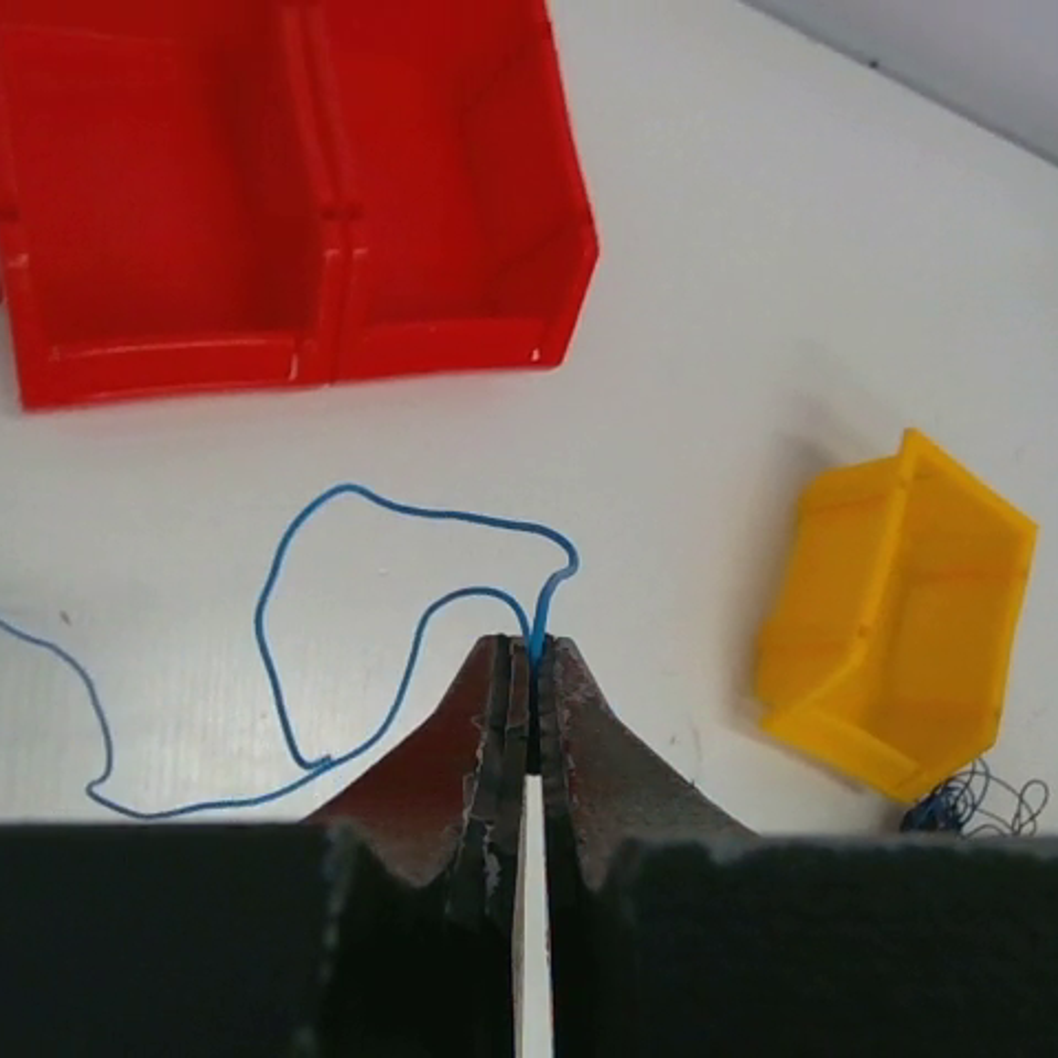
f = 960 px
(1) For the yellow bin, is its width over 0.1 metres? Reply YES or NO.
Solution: YES
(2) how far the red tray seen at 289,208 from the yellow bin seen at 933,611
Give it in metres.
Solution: 0.43
